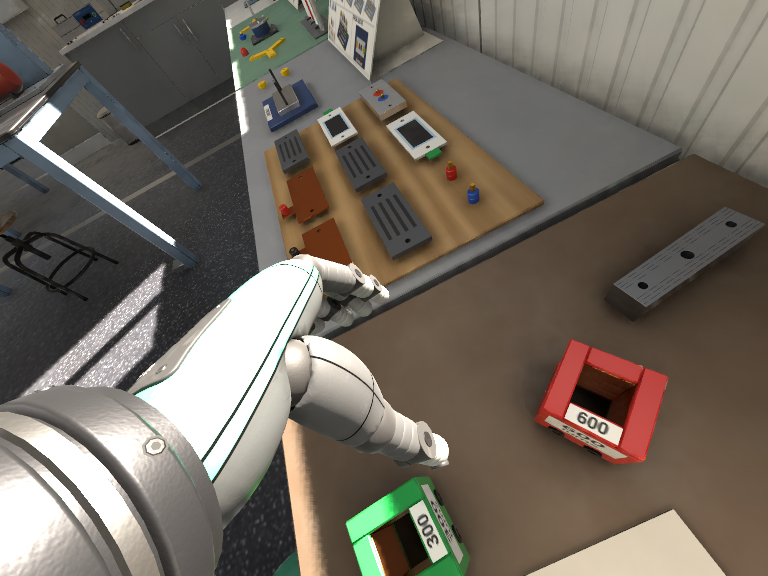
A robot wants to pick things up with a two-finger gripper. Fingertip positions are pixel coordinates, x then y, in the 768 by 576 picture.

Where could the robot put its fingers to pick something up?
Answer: [[535, 376], [659, 434]]

